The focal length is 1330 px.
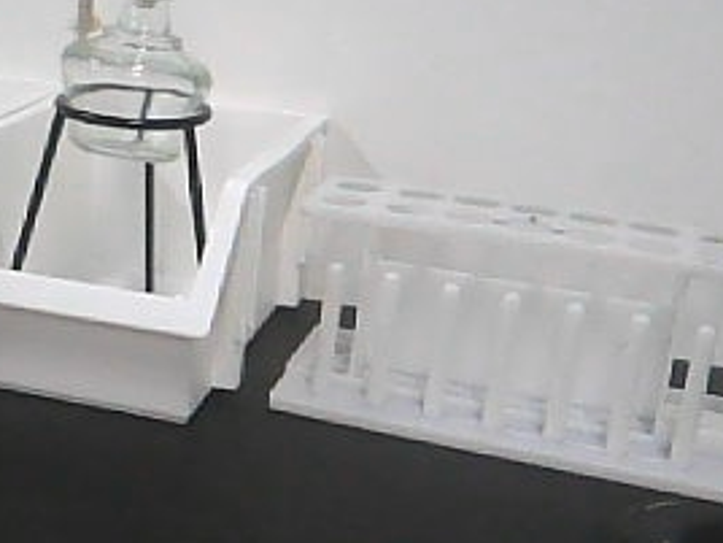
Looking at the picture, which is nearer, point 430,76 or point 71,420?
point 71,420

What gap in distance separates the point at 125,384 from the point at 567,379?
0.666 feet

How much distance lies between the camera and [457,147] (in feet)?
2.552

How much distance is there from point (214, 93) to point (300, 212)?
119mm

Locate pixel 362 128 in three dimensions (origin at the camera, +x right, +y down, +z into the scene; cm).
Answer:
(0.0, -8.3, 78.5)

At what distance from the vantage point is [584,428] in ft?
2.029

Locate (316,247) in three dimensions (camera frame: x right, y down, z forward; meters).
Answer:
(-0.023, -0.013, 0.700)

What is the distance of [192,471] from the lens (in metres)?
0.555

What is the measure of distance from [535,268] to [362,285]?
0.268 feet

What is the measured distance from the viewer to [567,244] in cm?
63.0

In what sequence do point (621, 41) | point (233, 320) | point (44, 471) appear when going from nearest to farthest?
point (44, 471)
point (233, 320)
point (621, 41)

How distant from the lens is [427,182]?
0.789m

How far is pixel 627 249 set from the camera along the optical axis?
62.8 cm

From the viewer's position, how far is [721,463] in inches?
23.64

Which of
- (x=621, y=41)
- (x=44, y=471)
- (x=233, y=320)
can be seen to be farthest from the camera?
(x=621, y=41)

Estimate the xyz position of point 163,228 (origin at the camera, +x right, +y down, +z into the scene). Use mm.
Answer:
(-107, -24, 720)

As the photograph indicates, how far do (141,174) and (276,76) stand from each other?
4.60 inches

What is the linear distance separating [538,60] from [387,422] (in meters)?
0.250

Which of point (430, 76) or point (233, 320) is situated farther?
point (430, 76)

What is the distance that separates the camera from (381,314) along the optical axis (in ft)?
2.138

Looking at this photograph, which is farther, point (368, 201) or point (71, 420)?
point (368, 201)

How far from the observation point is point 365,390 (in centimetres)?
62.8

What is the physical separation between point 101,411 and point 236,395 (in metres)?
0.066
